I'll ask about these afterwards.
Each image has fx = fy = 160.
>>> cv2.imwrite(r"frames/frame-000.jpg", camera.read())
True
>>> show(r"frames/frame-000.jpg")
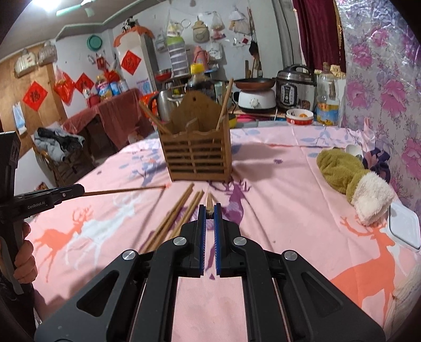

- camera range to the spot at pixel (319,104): 20.7 inches
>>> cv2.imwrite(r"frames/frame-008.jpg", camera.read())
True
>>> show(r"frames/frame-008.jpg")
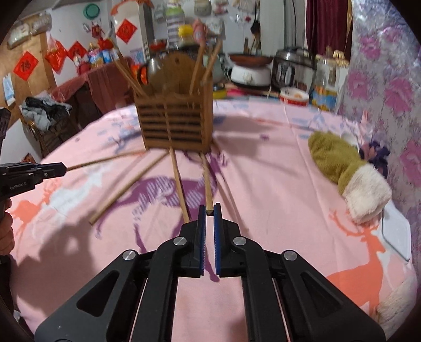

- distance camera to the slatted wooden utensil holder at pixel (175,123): 11.4 inches
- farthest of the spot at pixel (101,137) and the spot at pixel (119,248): the spot at pixel (101,137)
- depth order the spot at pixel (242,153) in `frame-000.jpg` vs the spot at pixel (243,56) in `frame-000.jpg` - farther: the spot at pixel (243,56) in `frame-000.jpg`
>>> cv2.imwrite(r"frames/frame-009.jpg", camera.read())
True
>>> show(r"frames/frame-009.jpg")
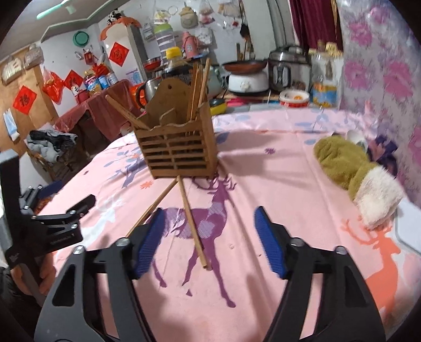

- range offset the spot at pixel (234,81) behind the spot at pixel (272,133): 13.6 inches
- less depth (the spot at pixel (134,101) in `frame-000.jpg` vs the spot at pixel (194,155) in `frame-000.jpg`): the spot at pixel (194,155) in `frame-000.jpg`
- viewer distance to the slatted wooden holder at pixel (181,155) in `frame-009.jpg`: 11.8 inches
